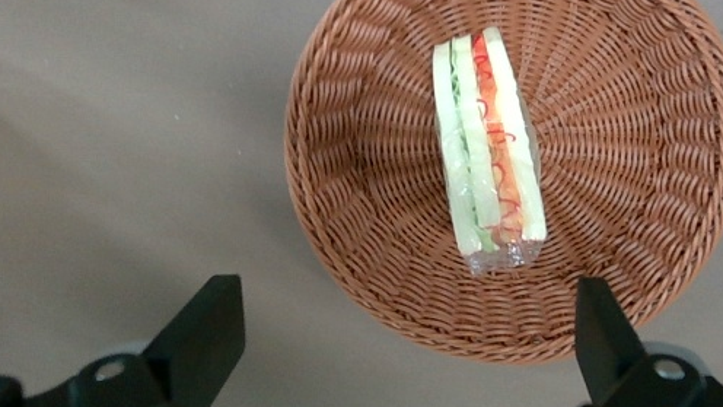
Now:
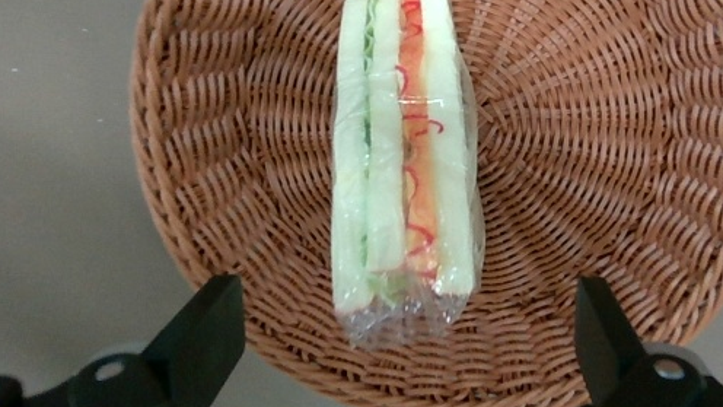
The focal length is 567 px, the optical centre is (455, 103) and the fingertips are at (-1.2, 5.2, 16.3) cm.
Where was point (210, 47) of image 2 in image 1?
[336, 93]
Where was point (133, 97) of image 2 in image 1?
[287, 128]
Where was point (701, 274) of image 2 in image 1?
[691, 237]
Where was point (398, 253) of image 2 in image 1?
[497, 215]
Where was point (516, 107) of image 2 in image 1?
[553, 126]
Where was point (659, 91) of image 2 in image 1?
[652, 111]
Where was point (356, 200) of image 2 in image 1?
[465, 185]
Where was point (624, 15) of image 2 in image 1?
[624, 58]
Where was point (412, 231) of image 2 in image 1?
[504, 202]
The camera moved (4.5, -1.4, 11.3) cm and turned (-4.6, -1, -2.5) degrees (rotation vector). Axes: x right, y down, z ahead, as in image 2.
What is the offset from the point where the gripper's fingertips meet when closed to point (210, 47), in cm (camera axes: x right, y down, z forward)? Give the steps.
Match in image 1: (336, 93)
Lens distortion: small
Corrected for the turn = (336, 93) rotated by (4.6, 1, 2.5) degrees = (347, 42)
Disparity in x = 347 − 210 = 137 px
Pixels from centre = 347 − 455 = -108 px
Depth = (focal length × move right − pixels from centre × move ahead) / disparity = (567 × 4.5 − (-108) × 11.3) / 137 = (2551.5 − (-1220.4)) / 137 = 3771.9 / 137 = 27.5 cm
Right of the camera = (x − centre x) × depth / focal length = (210 − 455) × 27.5 / 567 = -11.9 cm
Down from the camera = (y − centre y) × depth / focal length = (47 − 103) × 27.5 / 567 = -2.7 cm
From the fingertips = (right, down, depth) − fingertips = (-11.9, -2.7, 27.5) − (-1.2, 5.2, 16.3) = (-10.7, -7.9, 11.2) cm
Between the fingers? no
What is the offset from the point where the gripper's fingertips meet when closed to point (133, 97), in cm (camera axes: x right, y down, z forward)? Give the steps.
Match in image 1: (287, 128)
Lens distortion: small
Corrected for the turn = (287, 128) rotated by (4.6, 1, 2.5) degrees = (298, 75)
Disparity in x = 298 − 133 = 165 px
Pixels from centre = 298 − 455 = -157 px
Depth = (focal length × move right − pixels from centre × move ahead) / disparity = (567 × 4.5 − (-157) × 11.3) / 165 = (2551.5 − (-1774.1)) / 165 = 4325.6 / 165 = 26.2 cm
Right of the camera = (x − centre x) × depth / focal length = (133 − 455) × 26.2 / 567 = -14.9 cm
Down from the camera = (y − centre y) × depth / focal length = (97 − 103) × 26.2 / 567 = -0.3 cm
From the fingertips = (right, down, depth) − fingertips = (-14.9, -0.3, 26.2) − (-1.2, 5.2, 16.3) = (-13.7, -5.5, 9.9) cm
Between the fingers? no
